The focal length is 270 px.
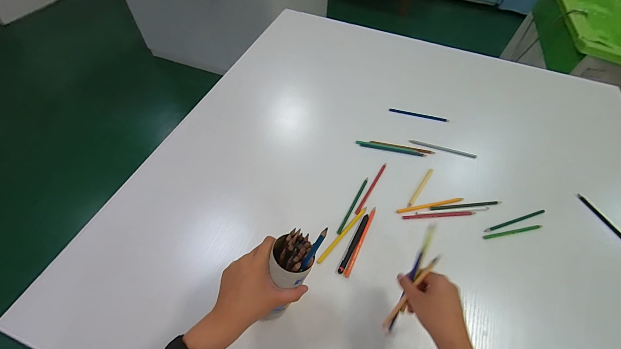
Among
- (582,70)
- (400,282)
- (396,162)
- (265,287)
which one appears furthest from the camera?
(582,70)

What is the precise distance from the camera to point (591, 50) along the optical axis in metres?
1.351

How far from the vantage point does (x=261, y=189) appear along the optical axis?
2.459ft

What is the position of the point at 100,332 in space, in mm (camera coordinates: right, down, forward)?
(-413, 310, 537)

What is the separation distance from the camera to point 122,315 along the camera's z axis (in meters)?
0.568

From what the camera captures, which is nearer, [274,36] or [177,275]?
[177,275]

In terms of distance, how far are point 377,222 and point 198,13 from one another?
213.7 cm

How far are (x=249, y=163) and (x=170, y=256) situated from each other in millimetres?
296

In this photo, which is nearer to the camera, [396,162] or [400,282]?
[400,282]

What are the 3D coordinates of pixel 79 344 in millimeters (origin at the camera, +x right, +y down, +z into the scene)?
(-433, 319, 512)

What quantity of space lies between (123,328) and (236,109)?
57.7 centimetres

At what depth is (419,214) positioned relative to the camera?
0.605 m

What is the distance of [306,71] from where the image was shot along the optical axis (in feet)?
2.963

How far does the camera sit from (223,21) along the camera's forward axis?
6.590ft

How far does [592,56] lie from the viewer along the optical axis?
4.447 ft

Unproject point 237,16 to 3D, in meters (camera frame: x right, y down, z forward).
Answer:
(-0.525, -1.128, 1.953)

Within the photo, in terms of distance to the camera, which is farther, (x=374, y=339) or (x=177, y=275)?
(x=177, y=275)

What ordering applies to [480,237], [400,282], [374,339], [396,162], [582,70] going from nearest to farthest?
[400,282]
[374,339]
[480,237]
[396,162]
[582,70]

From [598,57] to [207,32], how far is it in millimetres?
2397

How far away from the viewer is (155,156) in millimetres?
657

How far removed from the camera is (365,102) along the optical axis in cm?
83.9

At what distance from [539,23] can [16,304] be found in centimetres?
289.7

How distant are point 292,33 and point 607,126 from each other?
1032 mm
